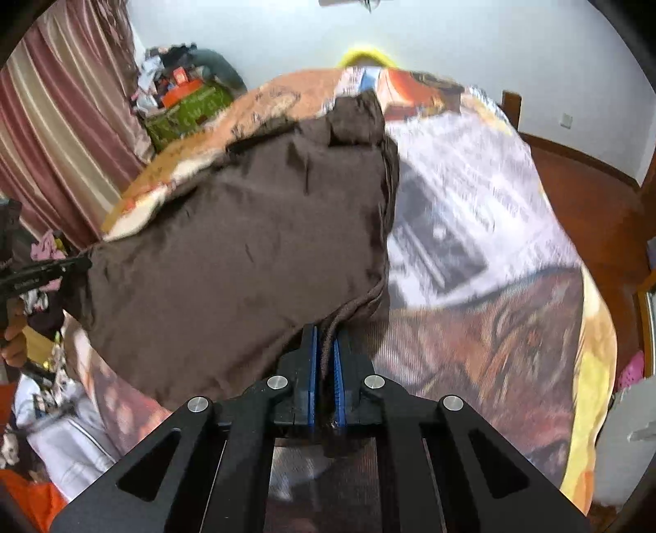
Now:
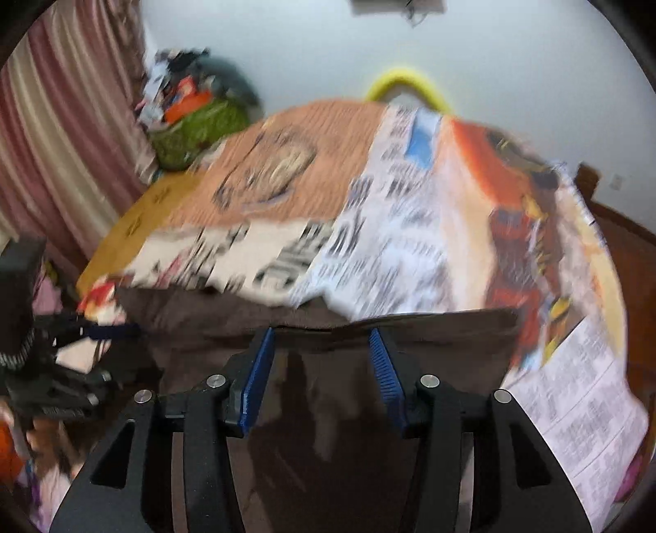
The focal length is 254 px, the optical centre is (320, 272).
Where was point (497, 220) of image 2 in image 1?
[411, 109]
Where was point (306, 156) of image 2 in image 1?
[293, 99]
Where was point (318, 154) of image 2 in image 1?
[301, 97]
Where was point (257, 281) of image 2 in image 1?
hidden
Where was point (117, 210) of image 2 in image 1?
[119, 189]
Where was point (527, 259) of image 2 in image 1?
hidden
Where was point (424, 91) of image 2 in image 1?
[383, 60]
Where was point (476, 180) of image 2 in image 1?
[401, 95]
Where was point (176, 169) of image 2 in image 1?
hidden
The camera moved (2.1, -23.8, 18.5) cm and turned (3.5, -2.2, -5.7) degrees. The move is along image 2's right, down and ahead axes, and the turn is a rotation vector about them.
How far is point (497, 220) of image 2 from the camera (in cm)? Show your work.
In image 1: (411, 109)
Lens distortion: too large to triangulate
Depth ≈ 26.4 cm
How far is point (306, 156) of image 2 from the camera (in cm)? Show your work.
In image 1: (293, 99)
Lens distortion: too large to triangulate
Depth ≈ 43.3 cm
